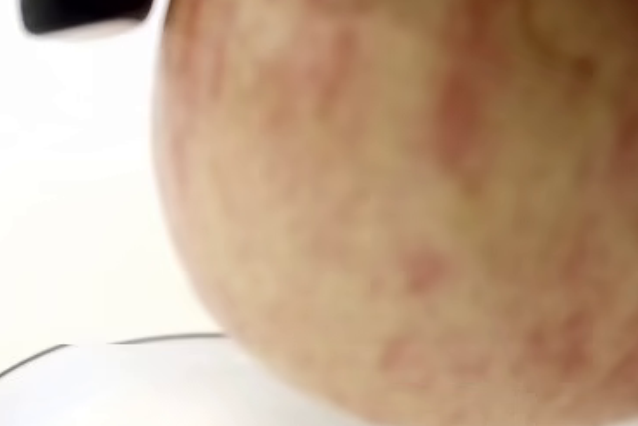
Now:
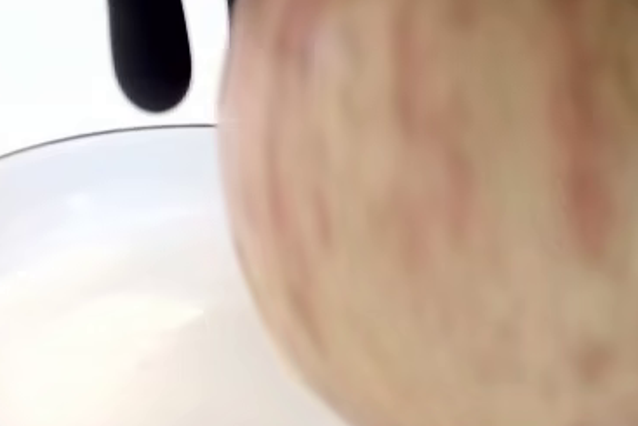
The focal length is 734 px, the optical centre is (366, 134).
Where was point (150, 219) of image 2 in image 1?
out of view
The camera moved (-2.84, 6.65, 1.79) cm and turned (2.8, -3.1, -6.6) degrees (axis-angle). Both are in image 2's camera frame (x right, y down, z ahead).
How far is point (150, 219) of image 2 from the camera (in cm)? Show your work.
In image 1: out of view, so can't triangulate
Depth by eye ≈ 16.8 cm
